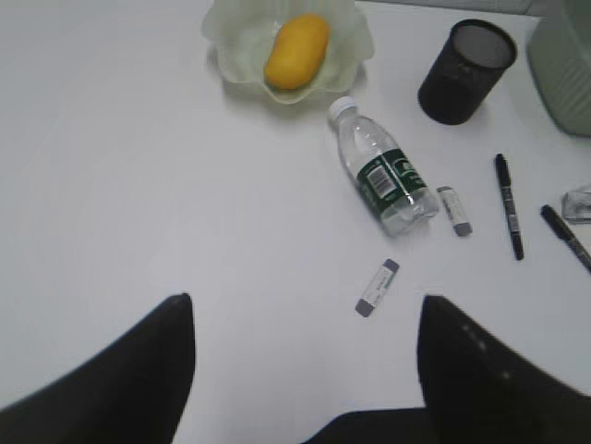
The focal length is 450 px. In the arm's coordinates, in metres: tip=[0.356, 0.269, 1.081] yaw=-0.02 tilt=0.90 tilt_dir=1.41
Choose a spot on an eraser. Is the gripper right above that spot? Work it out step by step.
Eraser: pixel (377, 289)
Going straight down, the gripper lands at: (233, 427)
Offset right in the image: about 0.134 m
Offset up in the image: about 0.128 m
Image right, in the arm's axes = (cos(yaw), sin(yaw)) = (cos(-0.02), sin(-0.02)) = (1.000, -0.020)
Image up, in the arm's axes = (-sin(yaw), cos(yaw)) = (0.020, 1.000)
Move = offset right * image right + offset up * image up = 0.134 * (1.000, -0.020) + 0.128 * (0.020, 1.000) = (0.137, 0.125) m
Target = tip + move = (0.356, 0.269) + (0.137, 0.125) = (0.493, 0.394) m
Distance to move = sqrt(0.137^2 + 0.125^2) = 0.185 m
Lined up (within 0.02 m)? 0.185 >= 0.02, so no
